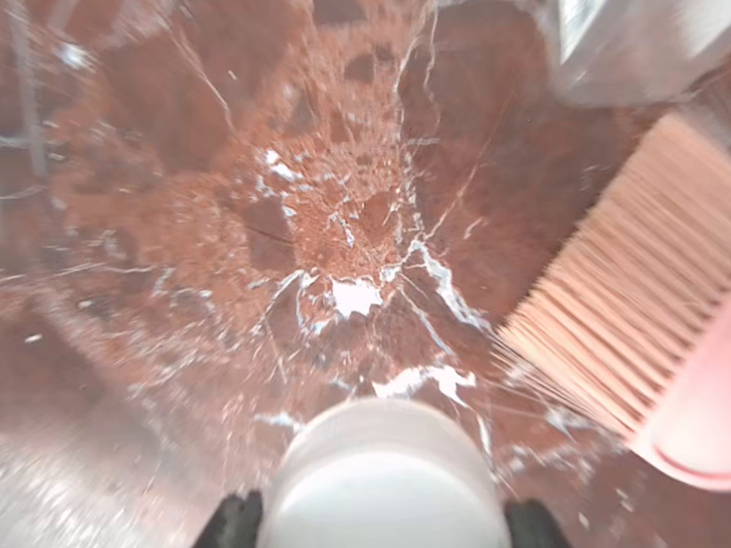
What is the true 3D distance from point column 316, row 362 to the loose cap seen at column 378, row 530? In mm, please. 180 millimeters
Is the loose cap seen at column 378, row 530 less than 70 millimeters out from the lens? no
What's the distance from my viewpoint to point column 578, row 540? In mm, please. 257 millimeters
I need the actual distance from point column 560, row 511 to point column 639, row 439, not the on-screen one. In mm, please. 42 millimeters
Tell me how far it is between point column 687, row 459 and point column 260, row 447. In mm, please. 175 millimeters
